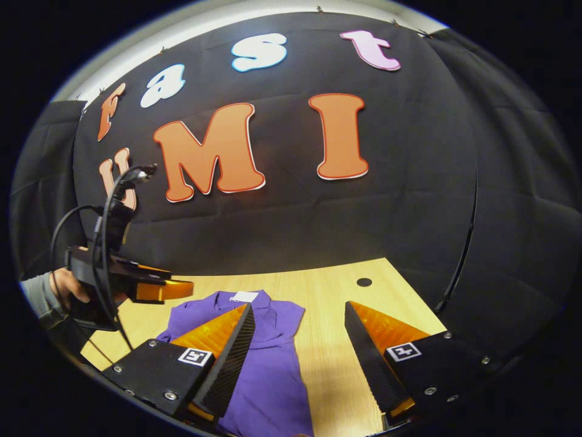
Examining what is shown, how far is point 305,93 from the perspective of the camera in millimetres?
436

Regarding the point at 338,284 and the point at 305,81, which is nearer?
the point at 305,81

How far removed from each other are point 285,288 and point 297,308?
13.6 centimetres

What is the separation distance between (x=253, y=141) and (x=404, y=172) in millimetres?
473

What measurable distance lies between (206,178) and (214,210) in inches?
4.78

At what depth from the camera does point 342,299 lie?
52.3cm

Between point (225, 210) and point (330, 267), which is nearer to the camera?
point (225, 210)

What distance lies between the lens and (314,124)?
0.477 meters

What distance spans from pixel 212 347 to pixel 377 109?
64.9 centimetres

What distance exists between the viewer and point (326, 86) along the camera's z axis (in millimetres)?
424

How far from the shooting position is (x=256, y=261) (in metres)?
0.722

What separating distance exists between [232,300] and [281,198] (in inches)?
15.93

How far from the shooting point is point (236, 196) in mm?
576

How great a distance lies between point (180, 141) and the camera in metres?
0.489

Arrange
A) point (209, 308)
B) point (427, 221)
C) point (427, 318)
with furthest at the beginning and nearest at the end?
point (427, 221), point (209, 308), point (427, 318)

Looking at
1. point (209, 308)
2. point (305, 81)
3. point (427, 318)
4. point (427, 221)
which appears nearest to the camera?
point (427, 318)

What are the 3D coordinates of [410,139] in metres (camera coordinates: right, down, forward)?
(0.374, -0.286, 0.482)

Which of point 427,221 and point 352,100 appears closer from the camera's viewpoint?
point 352,100

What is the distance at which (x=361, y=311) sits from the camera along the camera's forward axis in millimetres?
120

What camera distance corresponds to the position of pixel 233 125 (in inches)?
18.70

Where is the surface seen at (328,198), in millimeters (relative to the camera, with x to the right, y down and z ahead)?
(114, -69, 586)

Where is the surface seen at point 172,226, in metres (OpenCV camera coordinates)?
(-0.442, 0.028, 0.632)

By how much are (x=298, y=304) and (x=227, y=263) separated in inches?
13.79
